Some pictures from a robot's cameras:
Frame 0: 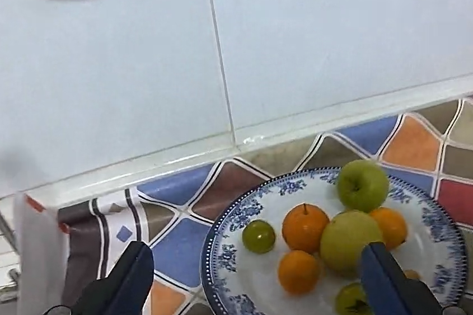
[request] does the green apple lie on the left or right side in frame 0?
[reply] right
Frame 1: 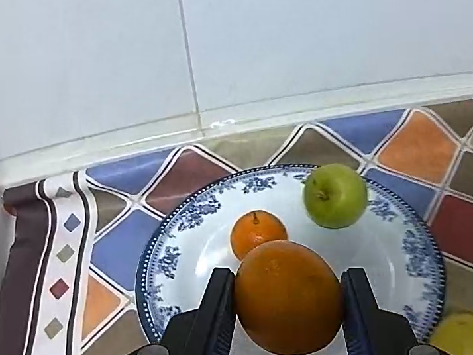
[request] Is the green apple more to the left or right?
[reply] right
